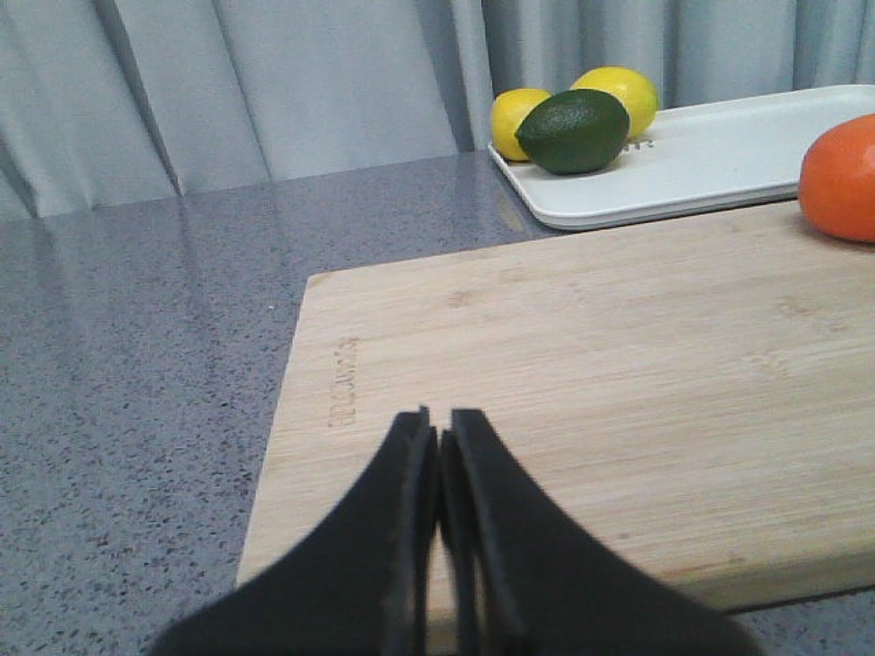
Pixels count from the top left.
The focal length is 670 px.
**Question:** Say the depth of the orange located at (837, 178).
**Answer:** ~309mm

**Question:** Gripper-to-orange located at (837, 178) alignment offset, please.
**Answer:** 184mm right, 15mm up

